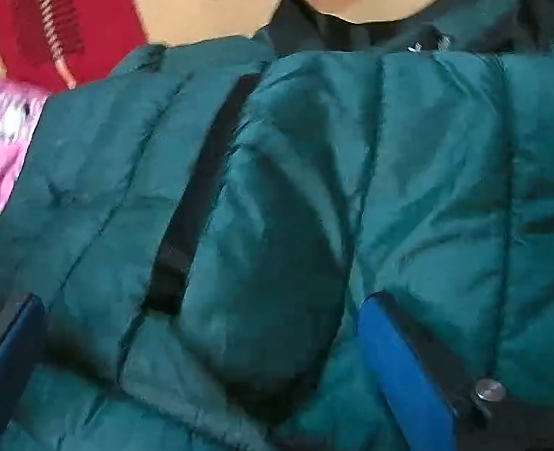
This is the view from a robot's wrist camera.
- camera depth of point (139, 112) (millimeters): 234
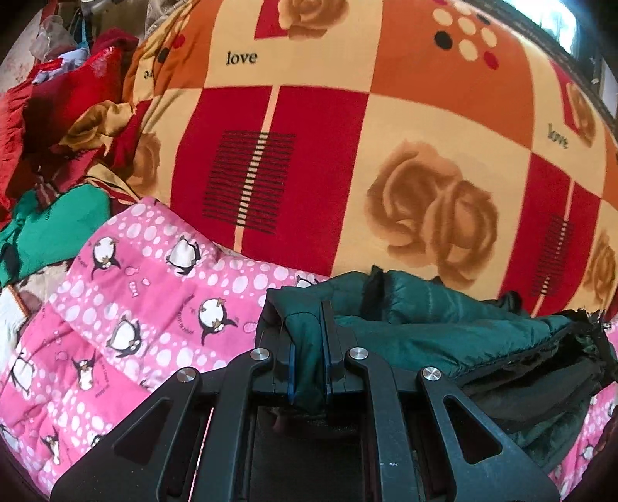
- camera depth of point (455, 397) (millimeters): 53
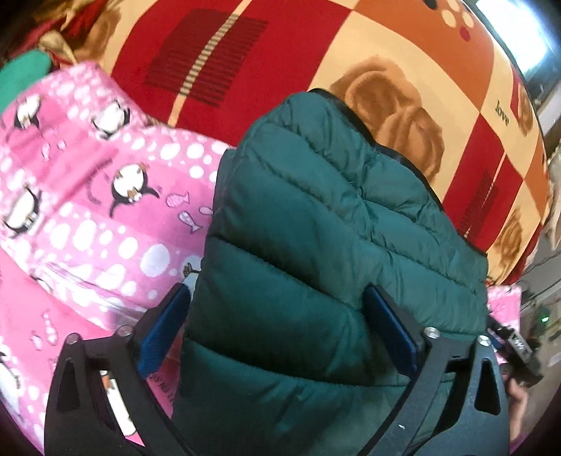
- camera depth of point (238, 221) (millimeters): 92
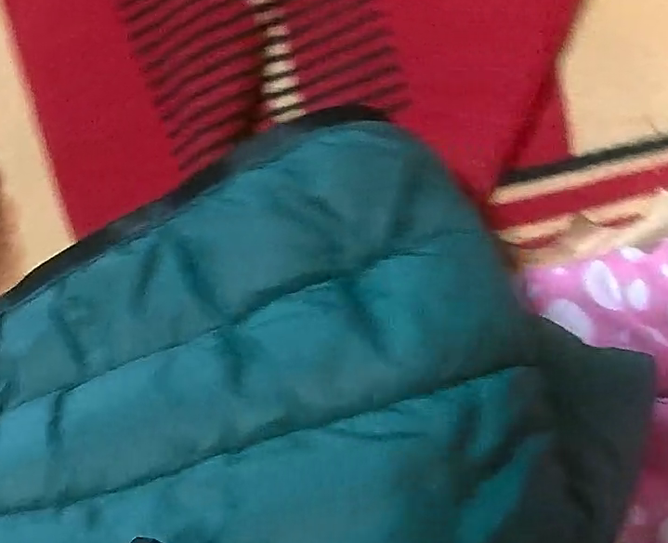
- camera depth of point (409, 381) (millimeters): 130
